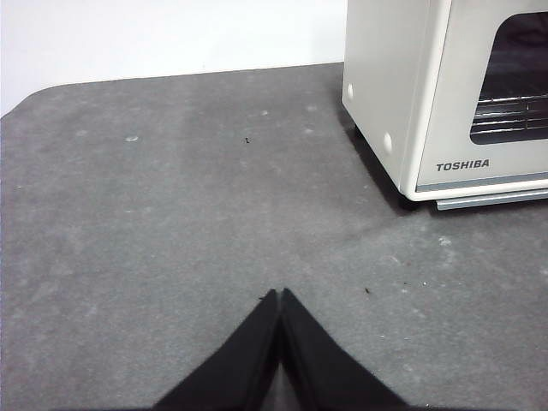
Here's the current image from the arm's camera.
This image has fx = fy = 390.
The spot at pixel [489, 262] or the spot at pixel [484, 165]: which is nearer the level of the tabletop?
the spot at pixel [489, 262]
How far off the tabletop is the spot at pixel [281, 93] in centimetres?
around 0.0 centimeters
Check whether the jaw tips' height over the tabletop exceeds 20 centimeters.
no
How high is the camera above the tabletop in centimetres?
around 21.1 centimeters
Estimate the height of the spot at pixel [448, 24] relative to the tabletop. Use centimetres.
around 15.8 centimeters
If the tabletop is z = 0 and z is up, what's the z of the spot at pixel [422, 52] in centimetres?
around 13.9 centimeters
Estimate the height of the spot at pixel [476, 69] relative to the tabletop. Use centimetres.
around 12.9 centimeters
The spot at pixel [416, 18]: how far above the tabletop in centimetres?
around 15.7 centimeters
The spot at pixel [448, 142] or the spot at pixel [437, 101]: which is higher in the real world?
the spot at pixel [437, 101]
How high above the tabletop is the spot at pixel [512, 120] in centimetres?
around 8.9 centimeters
